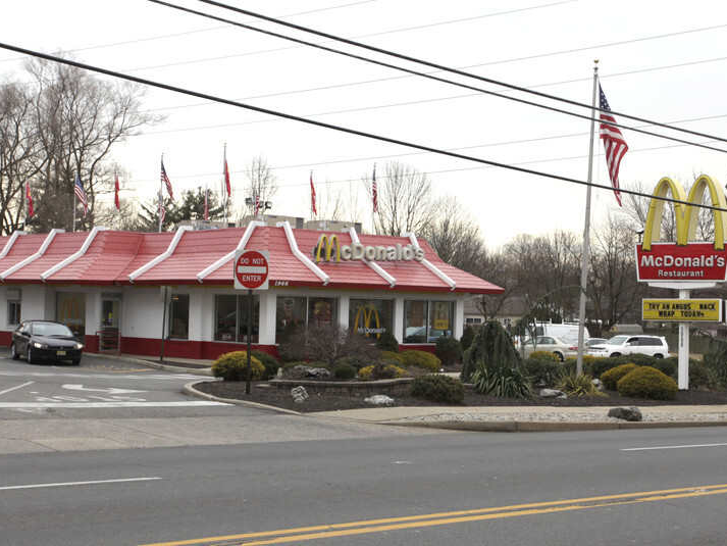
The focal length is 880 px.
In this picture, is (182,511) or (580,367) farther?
(580,367)

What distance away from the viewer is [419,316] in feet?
123

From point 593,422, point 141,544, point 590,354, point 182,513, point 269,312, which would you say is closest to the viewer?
point 141,544

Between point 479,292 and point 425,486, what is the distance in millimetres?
27481

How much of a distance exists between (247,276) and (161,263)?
1660 cm

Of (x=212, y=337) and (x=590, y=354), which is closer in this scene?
(x=212, y=337)

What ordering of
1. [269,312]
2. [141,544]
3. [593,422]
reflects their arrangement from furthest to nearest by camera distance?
[269,312] → [593,422] → [141,544]

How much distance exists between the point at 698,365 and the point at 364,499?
22667mm

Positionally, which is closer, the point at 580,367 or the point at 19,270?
the point at 580,367

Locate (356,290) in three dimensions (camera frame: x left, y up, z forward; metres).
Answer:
(0.29, -0.69, 35.13)

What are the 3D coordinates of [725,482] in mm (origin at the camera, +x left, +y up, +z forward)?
(-4555, -2637, 11405)

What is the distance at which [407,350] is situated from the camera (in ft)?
114

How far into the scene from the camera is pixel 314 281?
3267 cm

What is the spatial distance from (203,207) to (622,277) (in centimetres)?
3304

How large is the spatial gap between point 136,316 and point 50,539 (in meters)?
29.3

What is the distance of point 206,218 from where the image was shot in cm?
4362

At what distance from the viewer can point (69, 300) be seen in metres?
37.2

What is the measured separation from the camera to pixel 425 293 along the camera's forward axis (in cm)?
3718

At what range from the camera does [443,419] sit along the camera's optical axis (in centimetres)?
1806

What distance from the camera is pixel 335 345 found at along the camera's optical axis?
25.6 m

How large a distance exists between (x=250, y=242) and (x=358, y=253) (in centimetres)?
446

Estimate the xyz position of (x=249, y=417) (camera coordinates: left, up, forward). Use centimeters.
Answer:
(229, -290, 1757)

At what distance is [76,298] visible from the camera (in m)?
36.9
